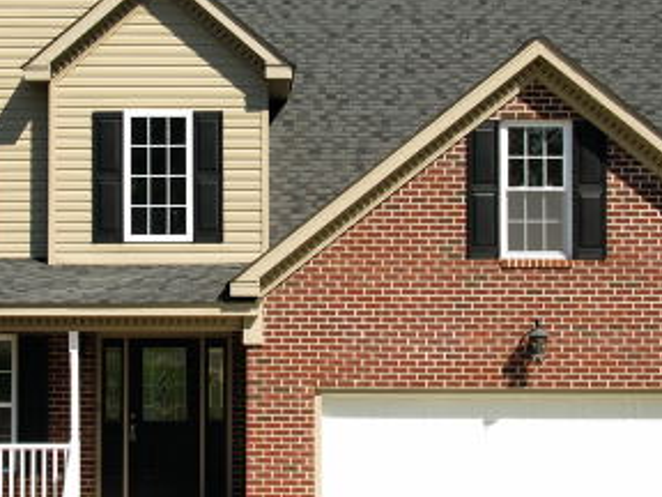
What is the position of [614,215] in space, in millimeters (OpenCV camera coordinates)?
(3310, -391, 21732)

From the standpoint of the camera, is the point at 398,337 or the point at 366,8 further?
the point at 366,8

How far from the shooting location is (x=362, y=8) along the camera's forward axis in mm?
26204

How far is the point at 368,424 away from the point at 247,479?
1.56 metres

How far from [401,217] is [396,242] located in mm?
300

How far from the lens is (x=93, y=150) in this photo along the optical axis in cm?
2362

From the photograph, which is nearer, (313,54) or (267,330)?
(267,330)

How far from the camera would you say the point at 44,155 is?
2407cm

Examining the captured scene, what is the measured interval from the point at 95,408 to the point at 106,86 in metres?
4.15

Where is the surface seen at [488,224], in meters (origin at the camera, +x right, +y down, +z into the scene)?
(1.83, -0.28, 21.67)

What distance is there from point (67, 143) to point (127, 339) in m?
2.65

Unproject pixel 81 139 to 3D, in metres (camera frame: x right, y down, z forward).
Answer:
(-3.21, -1.40, 23.68)

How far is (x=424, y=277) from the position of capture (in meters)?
21.6

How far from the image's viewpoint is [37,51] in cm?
2379

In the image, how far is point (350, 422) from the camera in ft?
71.4

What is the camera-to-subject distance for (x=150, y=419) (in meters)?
24.0

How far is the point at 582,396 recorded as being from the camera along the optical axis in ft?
71.8

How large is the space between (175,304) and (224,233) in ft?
6.37

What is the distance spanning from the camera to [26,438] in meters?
24.0

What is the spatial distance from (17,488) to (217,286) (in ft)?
12.3
